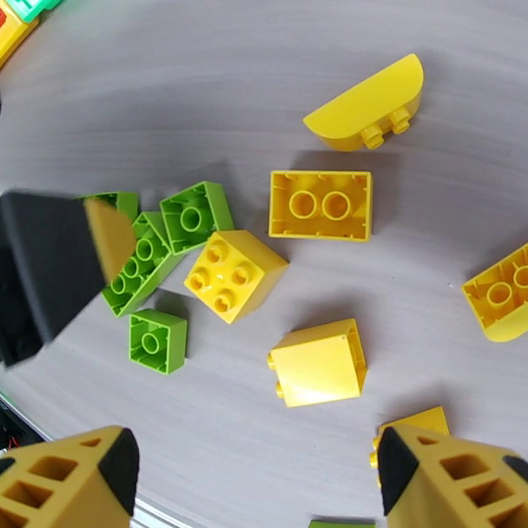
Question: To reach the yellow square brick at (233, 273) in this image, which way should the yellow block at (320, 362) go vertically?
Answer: up

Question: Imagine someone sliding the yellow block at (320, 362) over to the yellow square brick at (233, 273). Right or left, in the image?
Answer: left

